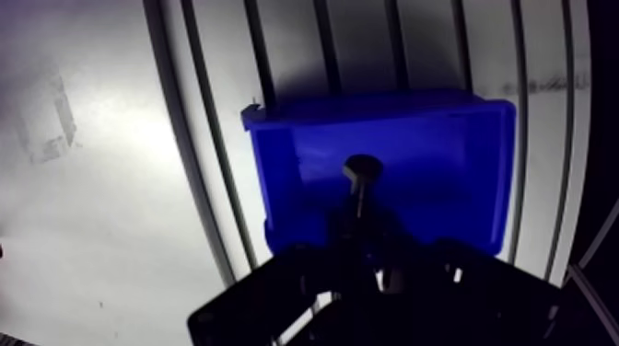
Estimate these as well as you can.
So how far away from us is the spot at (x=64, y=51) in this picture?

About 253 millimeters

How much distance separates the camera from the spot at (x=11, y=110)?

About 285 millimeters

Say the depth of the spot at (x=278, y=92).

About 261 millimeters

